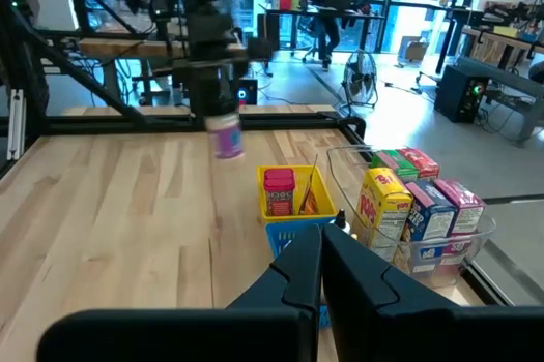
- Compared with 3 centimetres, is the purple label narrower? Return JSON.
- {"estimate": false}
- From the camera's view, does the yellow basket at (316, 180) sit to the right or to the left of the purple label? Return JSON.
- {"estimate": "right"}
